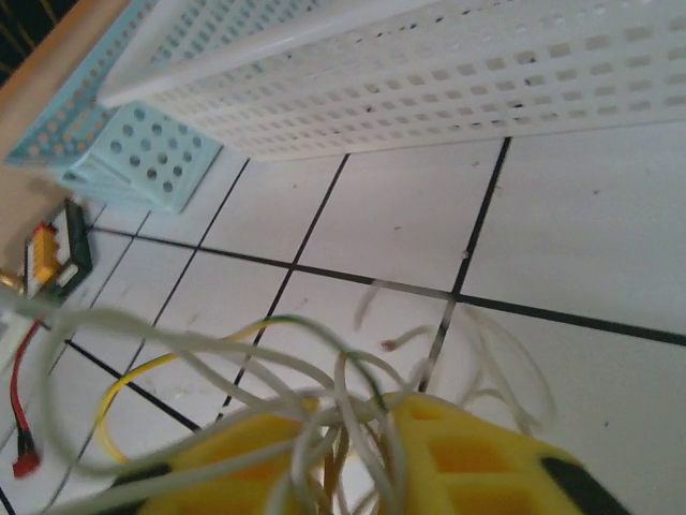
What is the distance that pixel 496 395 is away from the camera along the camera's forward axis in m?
0.155

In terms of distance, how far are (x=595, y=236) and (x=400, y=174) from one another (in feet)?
0.348

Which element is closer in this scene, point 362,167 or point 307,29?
point 307,29

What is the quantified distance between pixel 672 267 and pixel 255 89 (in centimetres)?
18.7

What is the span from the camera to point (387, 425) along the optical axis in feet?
0.258

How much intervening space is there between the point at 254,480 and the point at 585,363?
0.128 meters

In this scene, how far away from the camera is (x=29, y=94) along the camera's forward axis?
1.731 feet

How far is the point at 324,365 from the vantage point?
0.656 ft

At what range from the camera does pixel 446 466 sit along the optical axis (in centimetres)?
7.1

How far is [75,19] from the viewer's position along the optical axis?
1.816 ft

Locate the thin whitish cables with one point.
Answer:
(338, 395)

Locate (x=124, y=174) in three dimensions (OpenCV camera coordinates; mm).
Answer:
(-157, -63, 303)

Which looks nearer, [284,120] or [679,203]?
[679,203]

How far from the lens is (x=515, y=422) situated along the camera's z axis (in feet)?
0.483

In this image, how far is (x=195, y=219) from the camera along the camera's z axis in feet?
1.081

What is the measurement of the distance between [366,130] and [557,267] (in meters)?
0.119

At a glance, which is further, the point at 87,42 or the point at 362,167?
the point at 87,42

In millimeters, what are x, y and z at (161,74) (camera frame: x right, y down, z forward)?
(-85, -88, 198)
